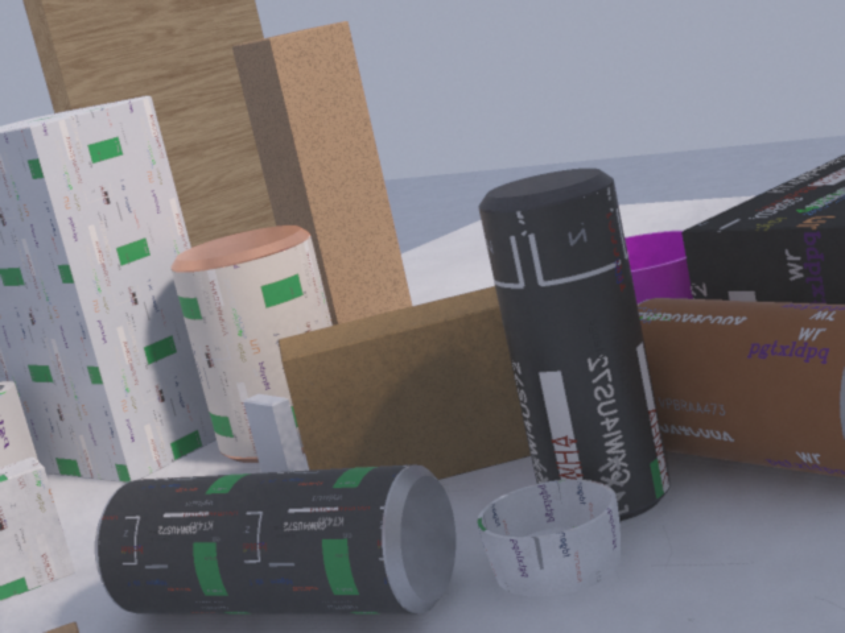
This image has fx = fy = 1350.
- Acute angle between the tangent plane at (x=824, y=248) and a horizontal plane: 90°
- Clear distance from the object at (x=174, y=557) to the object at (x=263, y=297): 5.0in
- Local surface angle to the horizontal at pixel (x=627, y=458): 90°
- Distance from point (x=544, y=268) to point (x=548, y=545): 4.0in
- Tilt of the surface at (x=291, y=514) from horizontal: 44°
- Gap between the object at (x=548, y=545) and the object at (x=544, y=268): 0.2in
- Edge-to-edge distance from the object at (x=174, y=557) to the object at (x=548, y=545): 0.4in
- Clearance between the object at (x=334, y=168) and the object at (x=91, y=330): 4.7in
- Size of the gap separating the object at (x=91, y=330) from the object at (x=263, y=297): 0.5in
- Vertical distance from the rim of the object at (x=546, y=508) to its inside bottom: 0.7in
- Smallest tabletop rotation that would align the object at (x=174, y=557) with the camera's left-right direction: 24°
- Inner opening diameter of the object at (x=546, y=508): 1.9in
